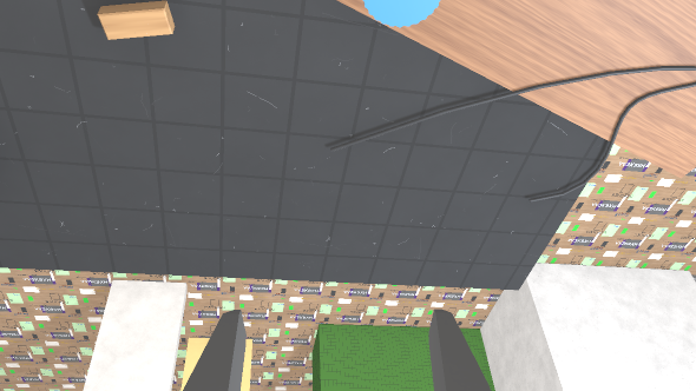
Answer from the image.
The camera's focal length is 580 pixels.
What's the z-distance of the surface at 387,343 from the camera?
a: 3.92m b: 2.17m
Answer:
b: 2.17m
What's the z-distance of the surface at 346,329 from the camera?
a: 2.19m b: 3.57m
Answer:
a: 2.19m
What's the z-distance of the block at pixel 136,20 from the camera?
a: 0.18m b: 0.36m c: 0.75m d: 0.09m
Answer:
b: 0.36m
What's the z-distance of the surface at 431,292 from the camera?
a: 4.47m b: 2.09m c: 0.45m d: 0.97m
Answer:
b: 2.09m
